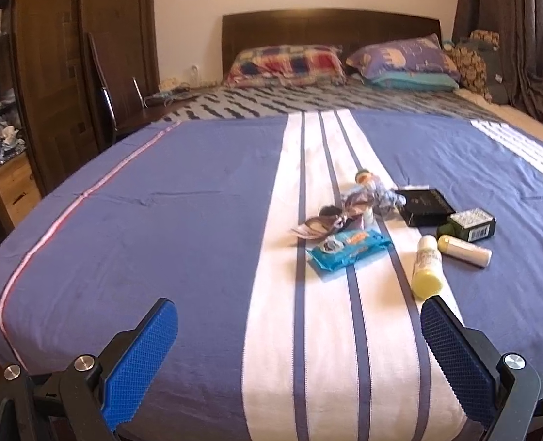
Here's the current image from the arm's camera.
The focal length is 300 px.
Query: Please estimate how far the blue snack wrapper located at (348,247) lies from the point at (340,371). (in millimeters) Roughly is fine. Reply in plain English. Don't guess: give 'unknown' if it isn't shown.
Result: approx 137 millimeters
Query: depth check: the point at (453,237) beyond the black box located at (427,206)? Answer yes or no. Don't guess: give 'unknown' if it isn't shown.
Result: no
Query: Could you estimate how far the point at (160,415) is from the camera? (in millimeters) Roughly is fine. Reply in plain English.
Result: Roughly 228 millimeters from the viewpoint.
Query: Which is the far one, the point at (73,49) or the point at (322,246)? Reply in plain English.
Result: The point at (73,49) lies farther out.
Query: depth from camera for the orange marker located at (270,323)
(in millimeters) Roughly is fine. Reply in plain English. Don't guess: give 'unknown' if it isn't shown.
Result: unknown
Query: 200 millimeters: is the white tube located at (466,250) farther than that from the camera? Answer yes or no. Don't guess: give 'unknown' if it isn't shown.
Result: yes
